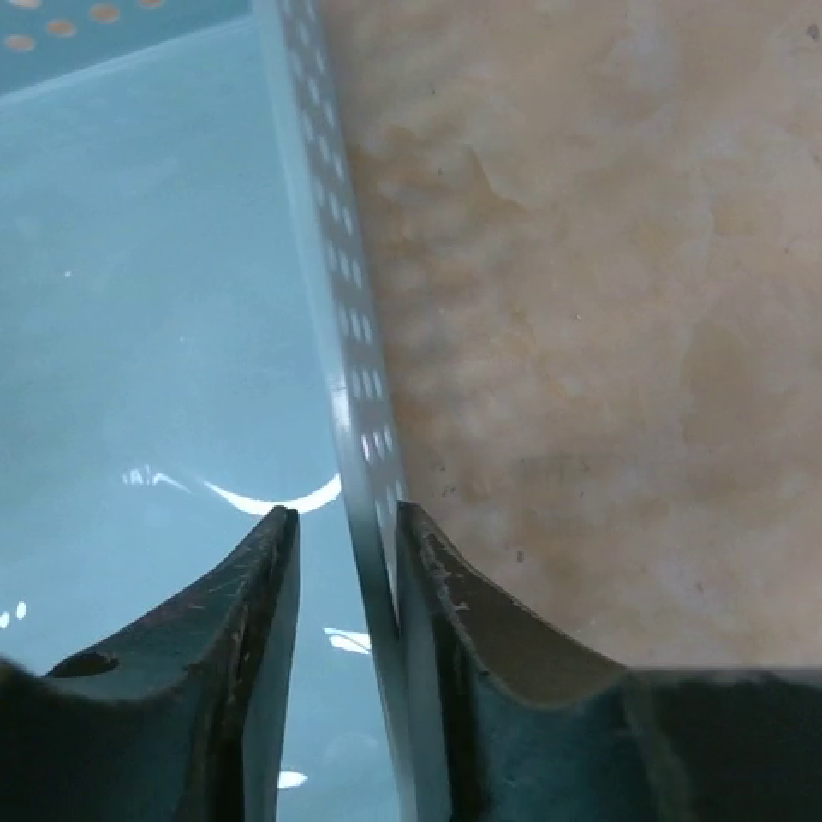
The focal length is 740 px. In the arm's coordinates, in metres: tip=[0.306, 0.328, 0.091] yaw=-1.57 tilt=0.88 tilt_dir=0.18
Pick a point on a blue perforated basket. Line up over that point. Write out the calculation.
Blue perforated basket: pixel (11, 360)
Going straight down, the gripper lands at: (399, 484)
Offset right in the image ≈ -0.130 m
Offset up in the image ≈ 0.037 m
Image right, in the arm's axes = (cos(yaw), sin(yaw)) = (cos(-1.57), sin(-1.57)) = (0.001, -1.000)
Image up, in the arm's axes = (-sin(yaw), cos(yaw)) = (1.000, 0.001)
Move = offset right × image right + offset up × image up = -0.130 × (0.001, -1.000) + 0.037 × (1.000, 0.001) = (0.037, 0.130) m
Goal = tip + move = (0.306, 0.328) + (0.037, 0.130) = (0.343, 0.458) m
Distance to move = √(0.037² + 0.130²) = 0.135 m
Lined up before the move (within 0.02 m)? 0.135 ≥ 0.02, so no
